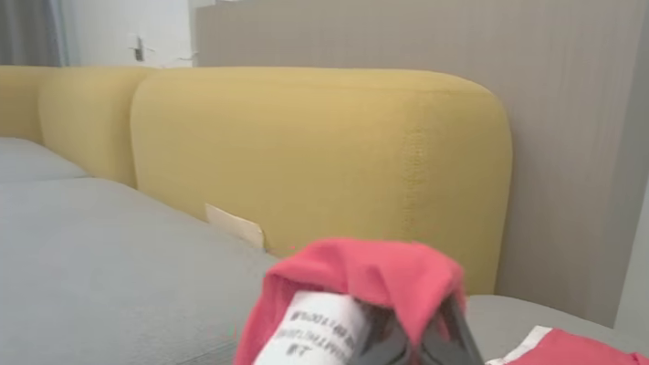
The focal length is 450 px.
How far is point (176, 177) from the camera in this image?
1.25m

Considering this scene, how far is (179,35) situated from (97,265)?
1327 mm

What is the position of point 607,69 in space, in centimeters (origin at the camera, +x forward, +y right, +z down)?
(67.3, 45.1, -18.7)

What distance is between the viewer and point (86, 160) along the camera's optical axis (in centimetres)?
178.3

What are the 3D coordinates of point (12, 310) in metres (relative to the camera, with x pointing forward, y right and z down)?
(0.584, -0.371, 0.156)

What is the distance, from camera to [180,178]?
123.2 cm

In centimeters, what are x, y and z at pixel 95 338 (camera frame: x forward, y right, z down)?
(53.4, -25.7, 17.7)

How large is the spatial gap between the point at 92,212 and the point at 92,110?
0.74 m

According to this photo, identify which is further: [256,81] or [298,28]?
[298,28]

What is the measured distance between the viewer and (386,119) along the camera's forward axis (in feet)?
2.20

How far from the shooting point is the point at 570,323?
521mm

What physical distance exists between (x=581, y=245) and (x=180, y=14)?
1.62 m

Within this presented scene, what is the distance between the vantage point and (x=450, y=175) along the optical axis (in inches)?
26.39

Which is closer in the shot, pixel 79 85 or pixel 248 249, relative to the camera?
pixel 248 249

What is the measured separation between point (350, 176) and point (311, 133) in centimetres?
11.9

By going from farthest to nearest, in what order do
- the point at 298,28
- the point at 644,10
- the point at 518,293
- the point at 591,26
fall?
the point at 298,28
the point at 518,293
the point at 591,26
the point at 644,10

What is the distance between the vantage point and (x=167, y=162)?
50.77 inches

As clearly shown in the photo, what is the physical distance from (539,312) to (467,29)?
22.70 inches

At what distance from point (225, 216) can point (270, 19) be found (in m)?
0.66

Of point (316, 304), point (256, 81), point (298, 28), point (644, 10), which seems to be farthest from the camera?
point (298, 28)

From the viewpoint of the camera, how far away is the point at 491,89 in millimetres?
846

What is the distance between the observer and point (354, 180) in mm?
713
